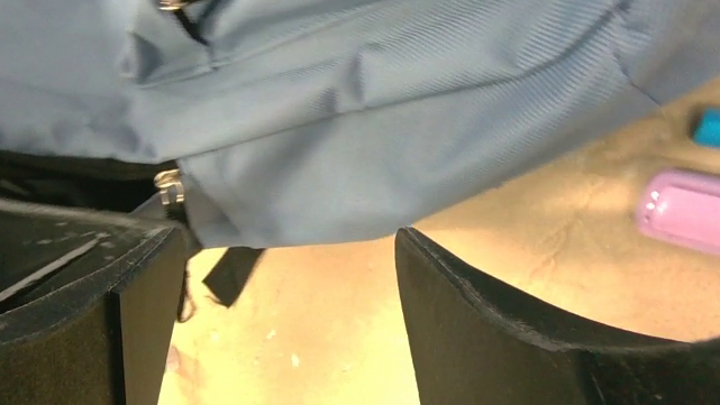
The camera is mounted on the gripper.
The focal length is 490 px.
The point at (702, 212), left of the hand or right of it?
right
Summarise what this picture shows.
A gripper's two dark jaws are over a tan surface, near a grey-blue fabric item with zips, with a pink object and a blue object at the right.
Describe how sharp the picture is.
Slightly blurry and grainy
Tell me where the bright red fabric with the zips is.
The fabric with the zips is grey-blue, not bright red, and it stretches across the top of the picture.
